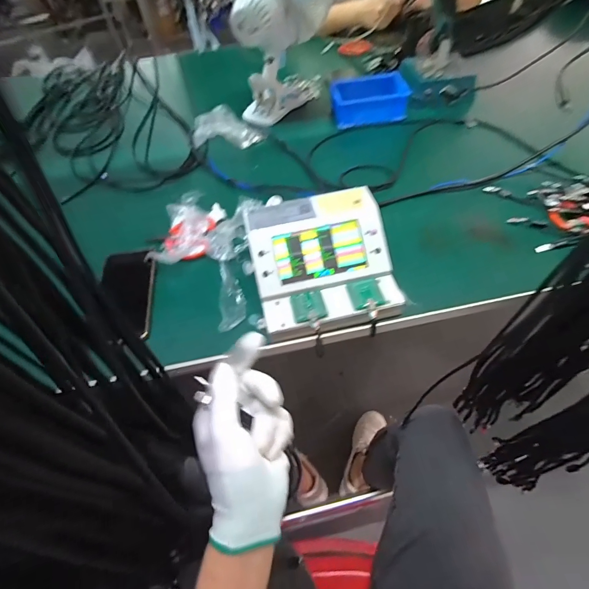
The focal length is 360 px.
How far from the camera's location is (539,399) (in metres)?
0.572

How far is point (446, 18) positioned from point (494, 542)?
0.908m

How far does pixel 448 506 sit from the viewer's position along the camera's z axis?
50.3 centimetres

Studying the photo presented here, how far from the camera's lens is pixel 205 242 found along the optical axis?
53.6 centimetres

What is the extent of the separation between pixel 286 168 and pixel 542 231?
1.388ft

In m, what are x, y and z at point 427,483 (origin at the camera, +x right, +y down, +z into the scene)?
(0.195, 0.277, 0.520)

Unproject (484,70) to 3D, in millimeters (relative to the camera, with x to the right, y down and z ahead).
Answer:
(513, -606, 962)

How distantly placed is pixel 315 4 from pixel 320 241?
20.28 inches

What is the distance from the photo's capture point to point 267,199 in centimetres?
59.1

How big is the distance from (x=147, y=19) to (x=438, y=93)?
1422mm

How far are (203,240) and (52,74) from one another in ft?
2.650

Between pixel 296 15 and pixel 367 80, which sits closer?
pixel 296 15

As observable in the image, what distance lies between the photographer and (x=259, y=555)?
275 millimetres

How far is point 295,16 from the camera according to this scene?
0.666 meters

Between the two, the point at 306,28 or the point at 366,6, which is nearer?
the point at 306,28

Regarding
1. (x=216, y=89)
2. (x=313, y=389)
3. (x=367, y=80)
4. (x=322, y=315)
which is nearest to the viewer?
(x=322, y=315)

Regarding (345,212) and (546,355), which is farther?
(546,355)

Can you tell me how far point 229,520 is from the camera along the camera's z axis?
0.837ft

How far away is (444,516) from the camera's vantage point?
491 millimetres

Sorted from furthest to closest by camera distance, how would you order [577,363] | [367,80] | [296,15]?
[367,80] > [296,15] > [577,363]

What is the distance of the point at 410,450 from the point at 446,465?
2.20 inches

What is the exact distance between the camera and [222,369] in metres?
0.304

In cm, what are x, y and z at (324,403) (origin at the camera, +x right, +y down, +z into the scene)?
(9.4, 34.5, 112.5)
